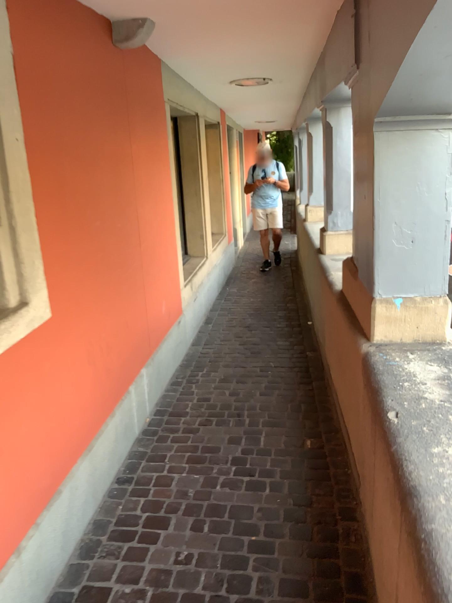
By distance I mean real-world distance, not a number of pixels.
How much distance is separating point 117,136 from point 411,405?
1876 millimetres

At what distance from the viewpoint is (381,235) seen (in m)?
1.99

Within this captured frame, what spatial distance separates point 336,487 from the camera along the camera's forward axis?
7.38 ft

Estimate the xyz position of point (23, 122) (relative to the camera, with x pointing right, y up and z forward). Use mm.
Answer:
(-669, 582, 1663)

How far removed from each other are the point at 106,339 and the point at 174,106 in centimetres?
221

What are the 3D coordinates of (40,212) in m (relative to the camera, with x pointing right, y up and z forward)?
(-0.66, 0.31, 1.79)

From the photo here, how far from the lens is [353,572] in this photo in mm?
1792

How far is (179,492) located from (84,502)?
42 cm

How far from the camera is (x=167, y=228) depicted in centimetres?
355

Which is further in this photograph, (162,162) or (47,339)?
(162,162)

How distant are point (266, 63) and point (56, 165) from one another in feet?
8.21

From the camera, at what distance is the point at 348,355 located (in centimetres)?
239

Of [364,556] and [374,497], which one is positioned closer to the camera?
[374,497]

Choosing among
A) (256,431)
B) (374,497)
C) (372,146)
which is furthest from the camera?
(256,431)

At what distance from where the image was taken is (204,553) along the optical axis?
191 centimetres

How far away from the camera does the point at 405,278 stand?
203cm

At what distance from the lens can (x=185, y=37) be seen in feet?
9.50

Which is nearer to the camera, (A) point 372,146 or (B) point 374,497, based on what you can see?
(B) point 374,497

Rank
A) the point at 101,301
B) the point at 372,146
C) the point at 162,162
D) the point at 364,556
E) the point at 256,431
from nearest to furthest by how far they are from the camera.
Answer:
the point at 364,556
the point at 372,146
the point at 101,301
the point at 256,431
the point at 162,162

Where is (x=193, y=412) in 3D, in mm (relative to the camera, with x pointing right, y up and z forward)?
(-201, -667, 3002)

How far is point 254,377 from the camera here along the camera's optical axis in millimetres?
3459

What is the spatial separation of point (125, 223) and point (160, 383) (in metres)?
1.09

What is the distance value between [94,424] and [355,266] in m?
1.38
